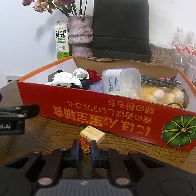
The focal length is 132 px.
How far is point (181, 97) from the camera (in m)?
0.200
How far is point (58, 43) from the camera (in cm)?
64.4
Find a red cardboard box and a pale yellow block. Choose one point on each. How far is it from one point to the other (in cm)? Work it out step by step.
Red cardboard box: pixel (119, 114), depth ≈ 17.1 cm
Pale yellow block: pixel (92, 133), depth ≈ 18.8 cm
Offset in the image plane ≈ 4.5 cm
Depth offset = 18.8 − 17.1 = 1.7 cm
Total distance = √(offset in the image plane² + depth offset²) = √(4.5² + 1.7²) = 4.8 cm
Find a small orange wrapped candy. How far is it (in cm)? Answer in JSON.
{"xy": [84, 144], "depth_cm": 16.6}
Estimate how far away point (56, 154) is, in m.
0.086
